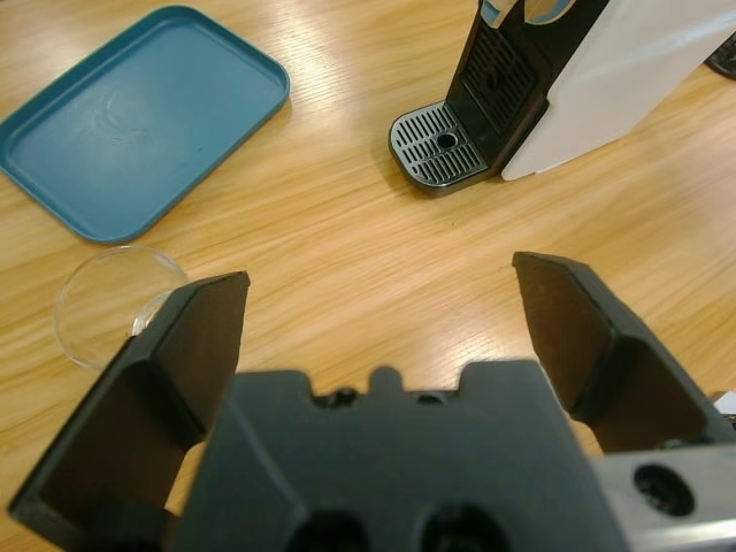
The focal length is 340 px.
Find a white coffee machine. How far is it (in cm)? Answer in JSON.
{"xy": [598, 69], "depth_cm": 22.4}
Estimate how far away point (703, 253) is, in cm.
35.5
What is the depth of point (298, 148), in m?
0.33
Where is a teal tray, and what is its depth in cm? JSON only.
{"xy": [139, 115], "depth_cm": 31.1}
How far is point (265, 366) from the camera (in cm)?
27.0
